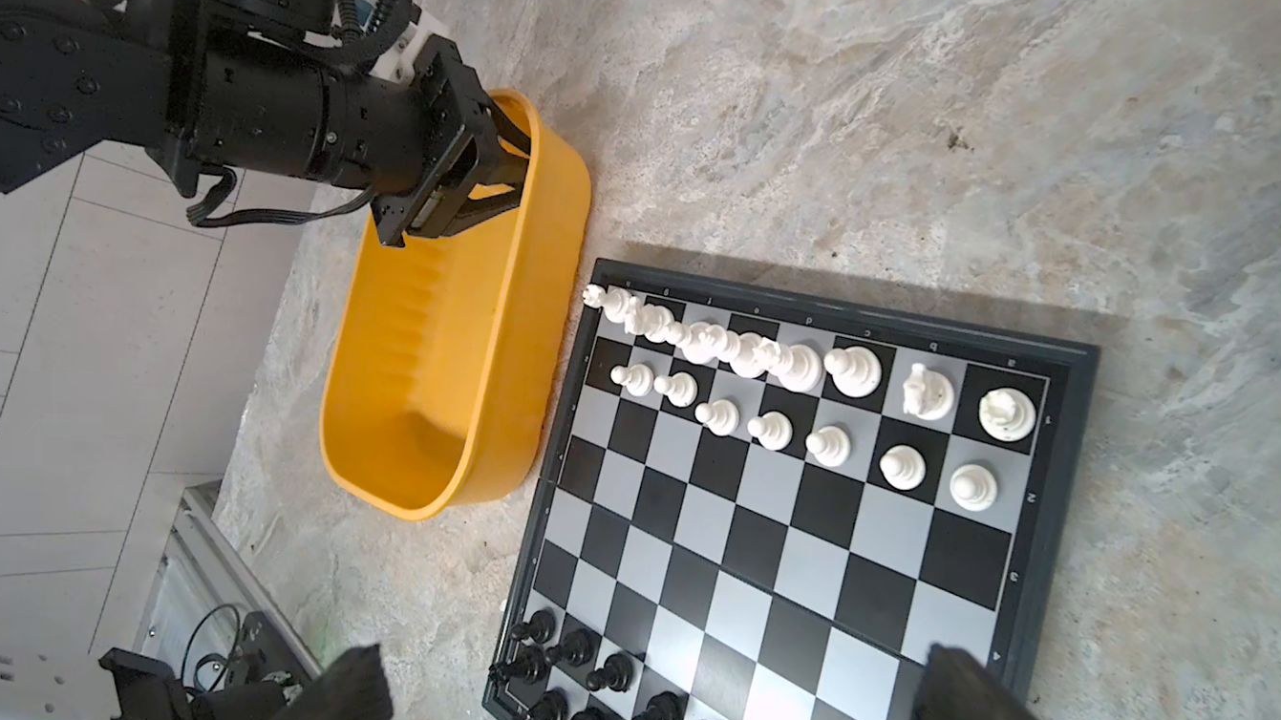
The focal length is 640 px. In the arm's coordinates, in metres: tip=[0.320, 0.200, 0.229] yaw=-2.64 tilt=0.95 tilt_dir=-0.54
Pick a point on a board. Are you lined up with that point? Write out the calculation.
Board: at (758, 594)
Spot straight below the gripper: (938, 594)
Offset right in the image ≈ -0.076 m
Offset up in the image ≈ -0.002 m
Image right, in the arm's axes = (cos(yaw), sin(yaw)) = (cos(-2.64), sin(-2.64)) = (-0.877, -0.481)
Image up, in the arm's axes = (-sin(yaw), cos(yaw)) = (0.481, -0.877)
Move = offset right × image right + offset up × image up = -0.076 × (-0.877, -0.481) + (-0.002) × (0.481, -0.877) = (0.066, 0.038) m
Goal = tip + move = (0.320, 0.200) + (0.066, 0.038) = (0.386, 0.238) m
Length of the move = √(0.066² + 0.038²) = 0.076 m
Lined up (within 0.02 m)? 0.076 ≥ 0.02, so no
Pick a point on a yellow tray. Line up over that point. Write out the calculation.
Yellow tray: at (438, 396)
Spot straight below the gripper: (938, 594)
Offset right in the image ≈ -0.334 m
Offset up in the image ≈ 0.116 m
Image right, in the arm's axes = (cos(yaw), sin(yaw)) = (cos(-2.64), sin(-2.64)) = (-0.877, -0.481)
Image up, in the arm's axes = (-sin(yaw), cos(yaw)) = (0.481, -0.877)
Move = offset right × image right + offset up × image up = -0.334 × (-0.877, -0.481) + 0.116 × (0.481, -0.877) = (0.349, 0.059) m
Goal = tip + move = (0.320, 0.200) + (0.349, 0.059) = (0.669, 0.259) m
Length of the move = √(0.349² + 0.059²) = 0.354 m
Already lined up (within 0.02 m)? 0.354 ≥ 0.02, so no
